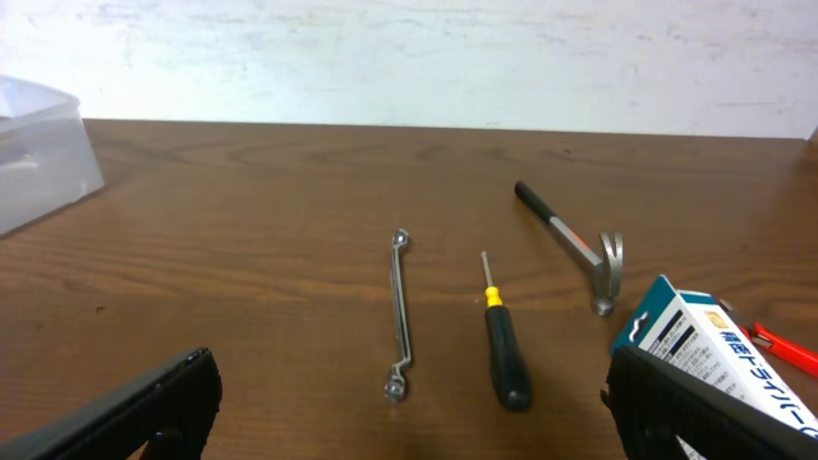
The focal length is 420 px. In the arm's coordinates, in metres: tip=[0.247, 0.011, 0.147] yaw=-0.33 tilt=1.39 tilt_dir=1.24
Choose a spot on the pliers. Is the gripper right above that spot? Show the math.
Pliers: pixel (780, 344)
Where the gripper would land: below the image
Error right in the image ≈ 0.259 m
Error up in the image ≈ 0.134 m
Image right, in the arm's axes = (cos(yaw), sin(yaw)) = (cos(-0.33), sin(-0.33)) = (0.946, -0.324)
Image up, in the arm's axes = (-sin(yaw), cos(yaw)) = (0.324, 0.946)
Move = error right × image right + error up × image up = 0.259 × (0.946, -0.324) + 0.134 × (0.324, 0.946) = (0.288, 0.043) m
Target = tip + move = (0.247, 0.011) + (0.288, 0.043) = (0.535, 0.054) m
Length of the move = √(0.288² + 0.043²) = 0.291 m
Lined up (within 0.02 m)? 0.291 ≥ 0.02, so no
